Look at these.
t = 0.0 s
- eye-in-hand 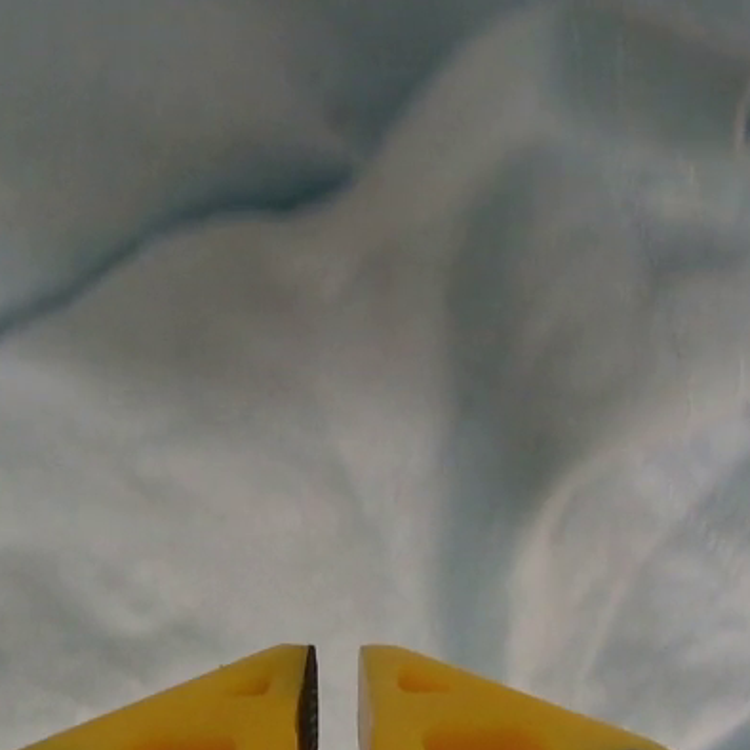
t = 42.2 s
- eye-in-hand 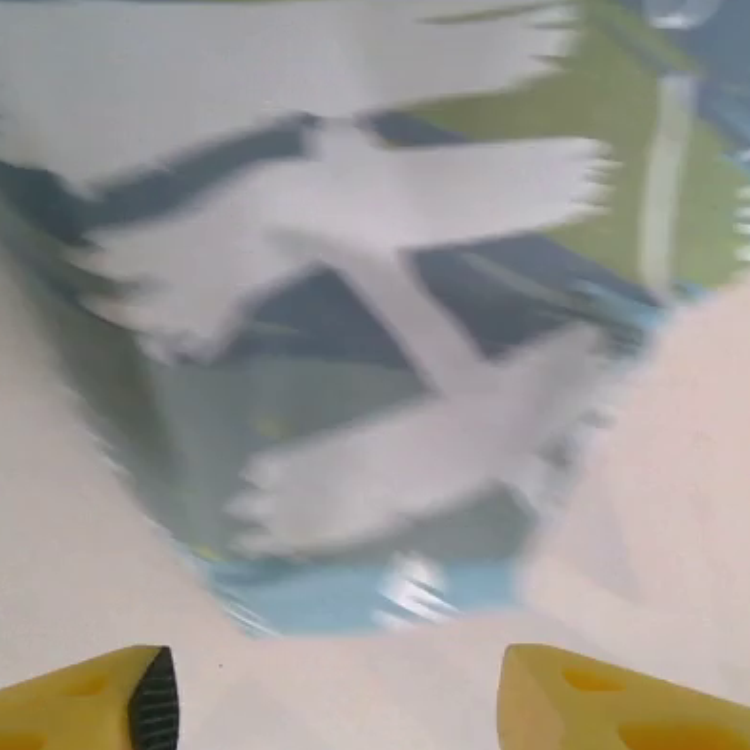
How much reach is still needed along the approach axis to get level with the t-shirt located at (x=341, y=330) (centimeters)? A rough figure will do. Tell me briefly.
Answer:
The t-shirt located at (x=341, y=330): 5cm.
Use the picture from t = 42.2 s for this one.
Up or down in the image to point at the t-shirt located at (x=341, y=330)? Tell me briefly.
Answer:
Should be up.
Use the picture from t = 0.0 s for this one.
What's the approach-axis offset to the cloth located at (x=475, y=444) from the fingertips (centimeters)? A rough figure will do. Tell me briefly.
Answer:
About 5cm along the axis.
